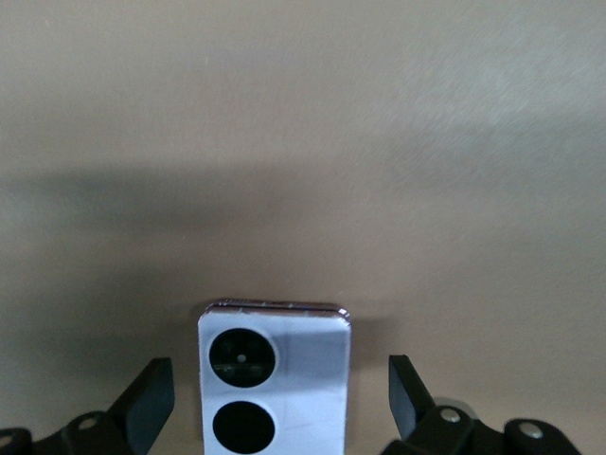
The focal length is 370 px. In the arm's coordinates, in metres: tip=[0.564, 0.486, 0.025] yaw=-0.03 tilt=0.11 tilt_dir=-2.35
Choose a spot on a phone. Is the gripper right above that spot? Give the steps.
Phone: at (275, 357)
Going straight down, the gripper lands at: (282, 355)
Gap right in the image ≈ -0.004 m
Gap up in the image ≈ -0.001 m
Image right, in the arm's axes = (cos(yaw), sin(yaw)) = (cos(-0.03), sin(-0.03)) = (1.000, -0.030)
Image up, in the arm's axes = (-sin(yaw), cos(yaw)) = (0.030, 1.000)
Move = gap right × image right + gap up × image up = -0.004 × (1.000, -0.030) + (-0.001) × (0.030, 1.000) = (-0.004, -0.001) m
New position = tip + move = (0.564, 0.486) + (-0.004, -0.001) = (0.560, 0.485) m
Length of the move = √((-0.004)² + (-0.001)²) = 0.004 m
Lined up (within 0.02 m)? 0.004 < 0.02, so yes
